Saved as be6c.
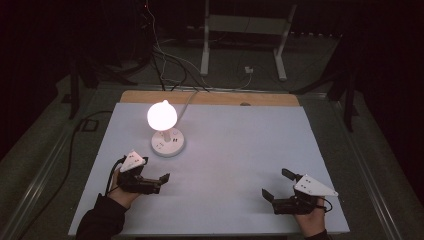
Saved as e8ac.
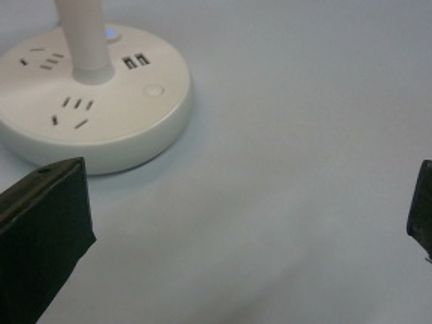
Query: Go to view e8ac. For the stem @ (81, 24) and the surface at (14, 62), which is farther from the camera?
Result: The surface at (14, 62) sits farther back.
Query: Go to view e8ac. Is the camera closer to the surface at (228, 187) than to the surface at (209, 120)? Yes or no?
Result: yes
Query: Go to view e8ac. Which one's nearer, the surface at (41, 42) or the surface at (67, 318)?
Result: The surface at (67, 318) is closer.
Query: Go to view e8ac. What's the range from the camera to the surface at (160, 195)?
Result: It's 0.182 m away.
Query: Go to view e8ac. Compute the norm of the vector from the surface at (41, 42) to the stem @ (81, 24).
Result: ~0.064 m
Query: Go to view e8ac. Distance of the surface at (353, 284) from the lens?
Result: Its depth is about 0.163 m.
